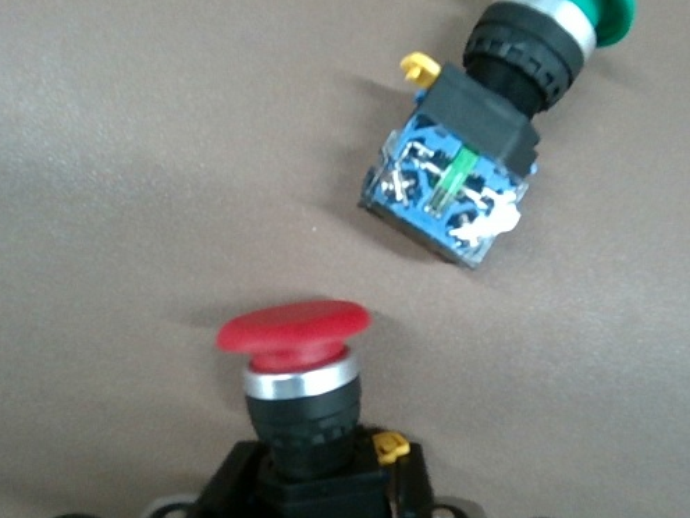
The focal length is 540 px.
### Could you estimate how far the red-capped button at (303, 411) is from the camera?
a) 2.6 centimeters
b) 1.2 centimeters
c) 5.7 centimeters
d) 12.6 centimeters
d) 12.6 centimeters

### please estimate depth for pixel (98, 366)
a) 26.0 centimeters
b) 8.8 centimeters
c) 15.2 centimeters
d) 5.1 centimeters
c) 15.2 centimeters

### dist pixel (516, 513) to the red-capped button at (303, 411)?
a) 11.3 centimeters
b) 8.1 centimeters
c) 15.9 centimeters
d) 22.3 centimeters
b) 8.1 centimeters

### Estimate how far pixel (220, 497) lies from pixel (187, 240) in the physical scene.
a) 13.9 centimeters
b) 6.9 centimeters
b) 6.9 centimeters

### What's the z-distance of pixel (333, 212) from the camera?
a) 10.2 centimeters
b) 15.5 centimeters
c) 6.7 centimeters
b) 15.5 centimeters

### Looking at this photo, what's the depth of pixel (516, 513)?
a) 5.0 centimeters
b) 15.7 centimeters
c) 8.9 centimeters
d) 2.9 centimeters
b) 15.7 centimeters

